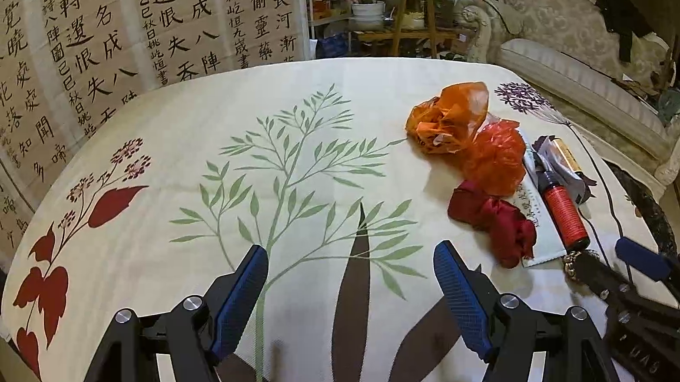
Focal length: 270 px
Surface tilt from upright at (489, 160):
20°
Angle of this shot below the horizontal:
46°
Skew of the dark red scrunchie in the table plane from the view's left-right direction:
65°
